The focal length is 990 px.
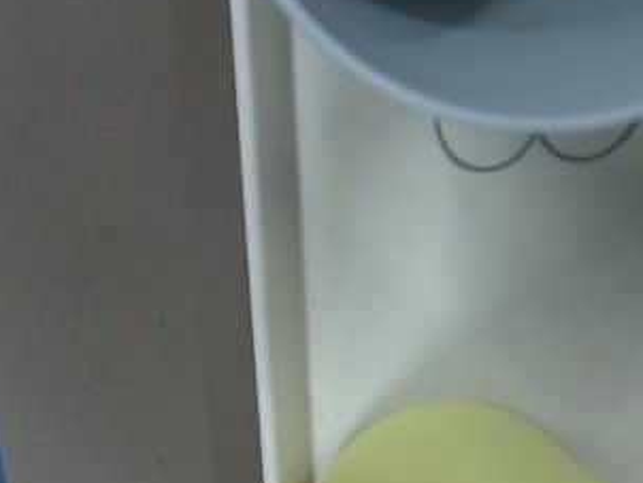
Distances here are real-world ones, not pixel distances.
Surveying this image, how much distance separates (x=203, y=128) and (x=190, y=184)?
11 millimetres

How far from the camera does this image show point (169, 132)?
19.1cm

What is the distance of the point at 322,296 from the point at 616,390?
0.07 metres

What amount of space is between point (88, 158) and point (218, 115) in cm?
2.7

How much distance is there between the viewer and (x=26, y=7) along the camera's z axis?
0.18 meters

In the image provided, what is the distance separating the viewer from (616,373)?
21.7cm

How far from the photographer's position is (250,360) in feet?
0.68

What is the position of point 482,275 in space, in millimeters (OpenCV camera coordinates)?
(33, 7, 207)

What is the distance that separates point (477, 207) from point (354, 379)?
0.04m

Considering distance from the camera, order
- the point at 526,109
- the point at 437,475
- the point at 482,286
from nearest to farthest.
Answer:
the point at 526,109 → the point at 437,475 → the point at 482,286

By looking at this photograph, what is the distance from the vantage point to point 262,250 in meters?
0.19

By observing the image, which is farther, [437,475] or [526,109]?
[437,475]

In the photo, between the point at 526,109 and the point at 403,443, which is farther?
the point at 403,443

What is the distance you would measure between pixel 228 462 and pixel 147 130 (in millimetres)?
75

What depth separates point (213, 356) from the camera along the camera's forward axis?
206mm

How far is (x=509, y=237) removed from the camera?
205mm

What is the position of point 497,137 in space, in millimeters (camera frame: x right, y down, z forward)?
(34, -21, 199)

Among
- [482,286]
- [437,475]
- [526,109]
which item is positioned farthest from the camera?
[482,286]

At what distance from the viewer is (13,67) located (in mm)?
184

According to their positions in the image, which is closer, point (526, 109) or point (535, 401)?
point (526, 109)

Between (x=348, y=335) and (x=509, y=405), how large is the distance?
0.128ft

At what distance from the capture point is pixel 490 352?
212 mm

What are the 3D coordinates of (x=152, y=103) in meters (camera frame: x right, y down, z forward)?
(-0.033, -0.027, 0.189)
